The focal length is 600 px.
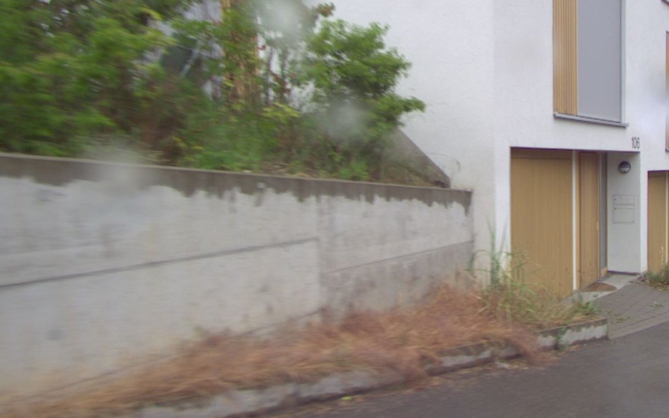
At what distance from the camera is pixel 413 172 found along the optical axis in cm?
681

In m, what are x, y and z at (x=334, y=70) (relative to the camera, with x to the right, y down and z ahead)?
(0.01, -1.31, 5.98)

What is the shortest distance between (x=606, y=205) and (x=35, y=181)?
33.1ft

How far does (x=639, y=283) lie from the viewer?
1000cm

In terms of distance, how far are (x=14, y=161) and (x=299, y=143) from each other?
3.57 meters

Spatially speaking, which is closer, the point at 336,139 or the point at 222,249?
the point at 222,249

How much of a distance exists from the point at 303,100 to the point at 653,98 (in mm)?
7697

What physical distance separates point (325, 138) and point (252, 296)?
220 centimetres

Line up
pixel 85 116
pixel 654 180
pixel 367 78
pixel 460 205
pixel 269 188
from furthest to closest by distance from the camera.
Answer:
1. pixel 654 180
2. pixel 460 205
3. pixel 367 78
4. pixel 269 188
5. pixel 85 116

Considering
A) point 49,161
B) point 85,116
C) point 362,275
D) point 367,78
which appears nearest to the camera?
point 49,161

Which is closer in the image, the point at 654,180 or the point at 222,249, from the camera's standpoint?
the point at 222,249

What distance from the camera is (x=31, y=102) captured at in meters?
4.37

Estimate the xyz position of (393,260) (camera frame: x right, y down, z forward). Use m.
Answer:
(0.58, 0.48, 5.83)

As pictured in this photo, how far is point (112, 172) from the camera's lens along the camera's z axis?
3820mm

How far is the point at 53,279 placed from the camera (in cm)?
359

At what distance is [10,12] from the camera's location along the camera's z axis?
4072 mm

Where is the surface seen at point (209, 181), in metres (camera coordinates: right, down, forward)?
(-0.85, -0.18, 4.33)

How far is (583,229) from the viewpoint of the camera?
31.4ft

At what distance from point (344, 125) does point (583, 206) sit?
5187mm

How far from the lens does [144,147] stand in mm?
4849

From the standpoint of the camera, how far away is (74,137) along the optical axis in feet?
13.7

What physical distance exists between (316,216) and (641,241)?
807cm

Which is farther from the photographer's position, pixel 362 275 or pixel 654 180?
pixel 654 180
